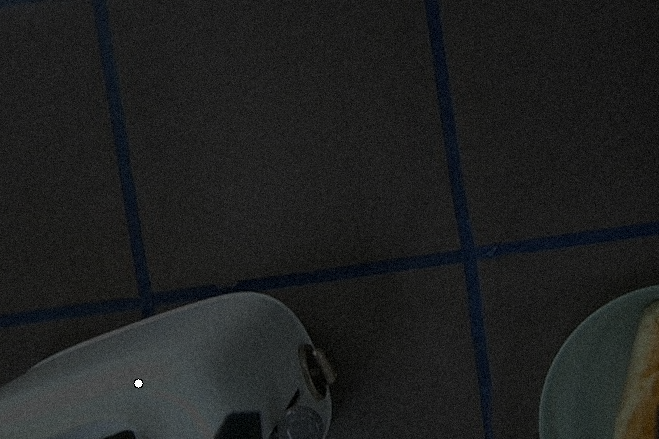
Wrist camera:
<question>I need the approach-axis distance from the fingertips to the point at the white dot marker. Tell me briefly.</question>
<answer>That'd be 16.5 cm.</answer>
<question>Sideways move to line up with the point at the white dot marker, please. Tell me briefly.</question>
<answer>For the point at the white dot marker: 15.0 cm left.</answer>
